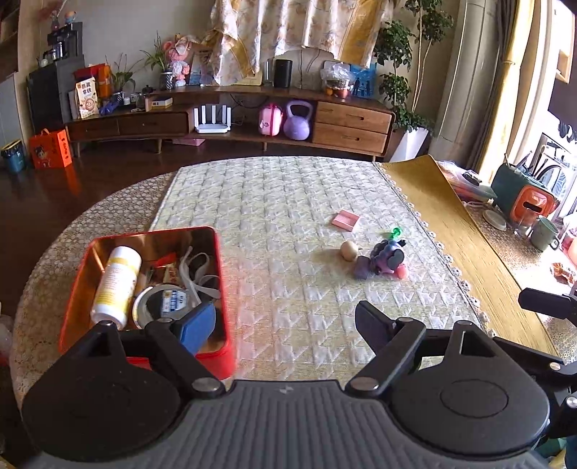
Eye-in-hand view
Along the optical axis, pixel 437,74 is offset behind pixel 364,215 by 90.9 centimeters.
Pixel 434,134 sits 164.4 centimeters from the camera.
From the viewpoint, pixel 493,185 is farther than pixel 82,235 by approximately 23.6 centimeters.
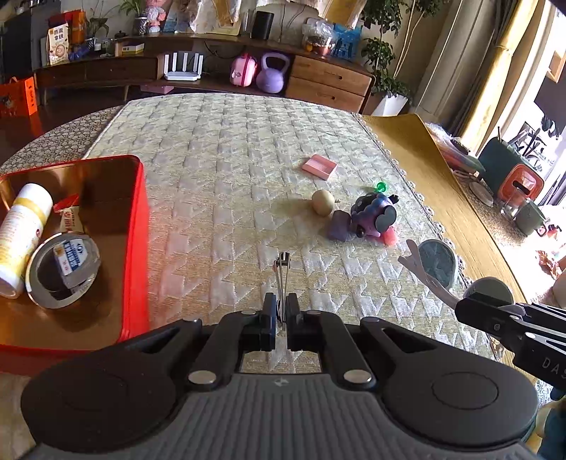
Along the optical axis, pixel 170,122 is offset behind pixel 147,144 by 5.5 centimeters.
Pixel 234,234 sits 25.9 centimeters from the camera.
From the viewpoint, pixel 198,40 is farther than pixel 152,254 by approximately 103.4 centimeters.
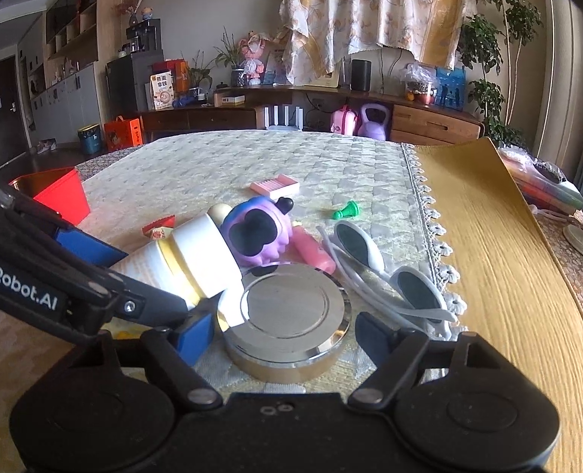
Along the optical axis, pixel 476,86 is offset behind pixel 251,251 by 103.6 centimeters.
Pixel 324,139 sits 51.4 centimeters from the camera.
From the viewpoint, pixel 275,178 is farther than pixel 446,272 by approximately 13.7 centimeters.
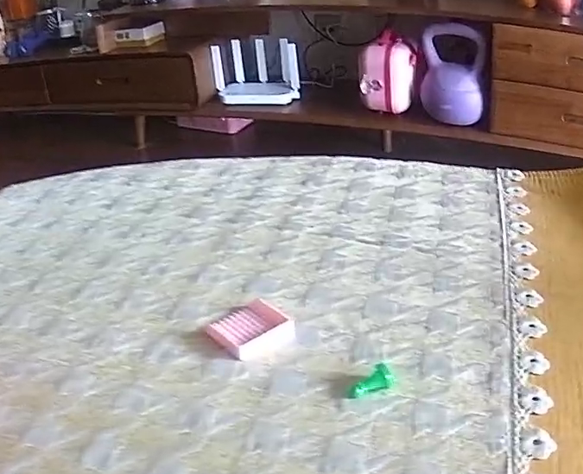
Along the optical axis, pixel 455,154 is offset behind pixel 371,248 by 122.0 centimeters.
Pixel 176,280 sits 47.7 centimeters from the camera.
